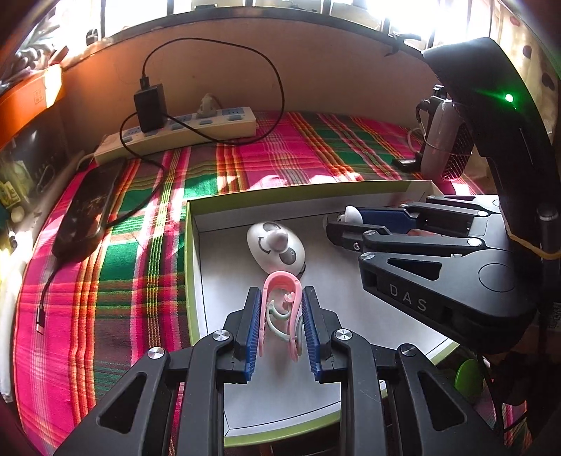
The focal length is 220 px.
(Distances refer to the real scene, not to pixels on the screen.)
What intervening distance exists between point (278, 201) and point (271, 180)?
2.36 inches

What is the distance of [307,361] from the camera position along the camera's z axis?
0.371ft

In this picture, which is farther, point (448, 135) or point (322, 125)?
point (322, 125)

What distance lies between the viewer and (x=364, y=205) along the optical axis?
19.2 cm

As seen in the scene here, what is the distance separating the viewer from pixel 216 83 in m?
0.303

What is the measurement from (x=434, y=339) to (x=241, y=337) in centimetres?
14.5

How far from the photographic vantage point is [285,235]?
13.6 centimetres

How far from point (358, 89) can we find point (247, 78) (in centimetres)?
23.2

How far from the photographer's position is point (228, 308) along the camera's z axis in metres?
0.129

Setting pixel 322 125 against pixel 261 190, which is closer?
pixel 261 190

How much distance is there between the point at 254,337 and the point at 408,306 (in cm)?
6.4

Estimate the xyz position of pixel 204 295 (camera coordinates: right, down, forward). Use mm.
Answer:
(-50, 38, 133)

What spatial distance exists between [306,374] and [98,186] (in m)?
0.284

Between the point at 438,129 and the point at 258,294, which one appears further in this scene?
the point at 438,129

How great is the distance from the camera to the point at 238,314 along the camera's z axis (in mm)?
93

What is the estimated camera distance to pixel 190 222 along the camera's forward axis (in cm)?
13.5

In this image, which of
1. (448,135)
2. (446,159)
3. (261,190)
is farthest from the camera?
(446,159)

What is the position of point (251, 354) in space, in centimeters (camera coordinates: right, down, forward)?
(-1.1, 4.4, 7.3)

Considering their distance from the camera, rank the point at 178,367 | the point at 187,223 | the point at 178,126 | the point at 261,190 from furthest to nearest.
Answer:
the point at 178,126, the point at 261,190, the point at 187,223, the point at 178,367

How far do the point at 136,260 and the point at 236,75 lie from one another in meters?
0.347

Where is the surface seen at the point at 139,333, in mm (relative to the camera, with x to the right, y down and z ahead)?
(-95, 64, 112)

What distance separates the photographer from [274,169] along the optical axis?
23.2 centimetres

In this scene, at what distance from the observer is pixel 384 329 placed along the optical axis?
128 mm
